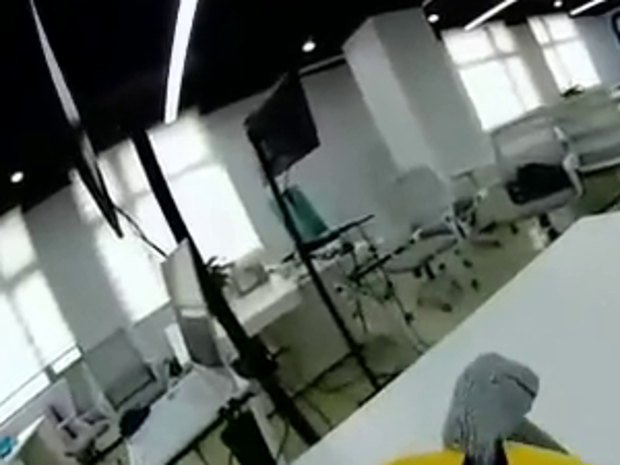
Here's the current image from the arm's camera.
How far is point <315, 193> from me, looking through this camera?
Around 4.94 m.
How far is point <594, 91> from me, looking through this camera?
Around 2.23 m.
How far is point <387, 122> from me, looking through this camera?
Around 4.61 m.
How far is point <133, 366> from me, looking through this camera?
Around 3.32 m.
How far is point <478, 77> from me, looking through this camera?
Around 5.16 m.
